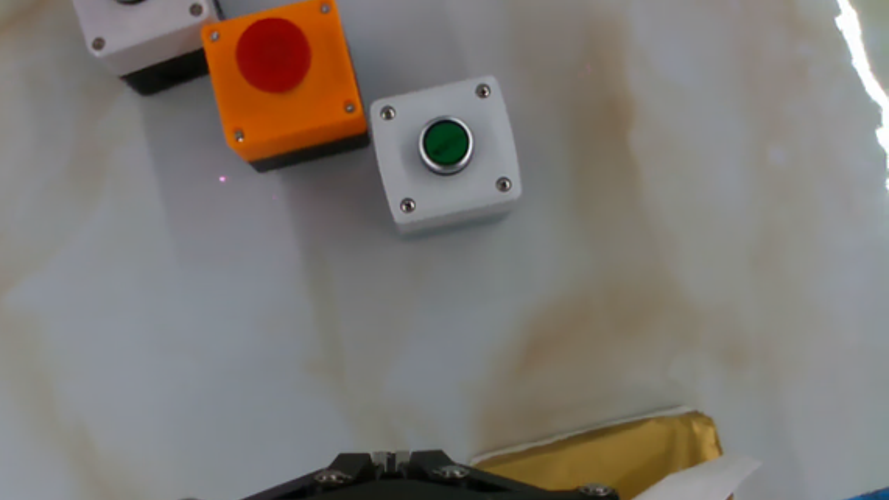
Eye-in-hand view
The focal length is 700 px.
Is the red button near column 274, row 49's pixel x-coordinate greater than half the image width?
no
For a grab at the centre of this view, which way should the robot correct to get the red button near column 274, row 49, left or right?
left
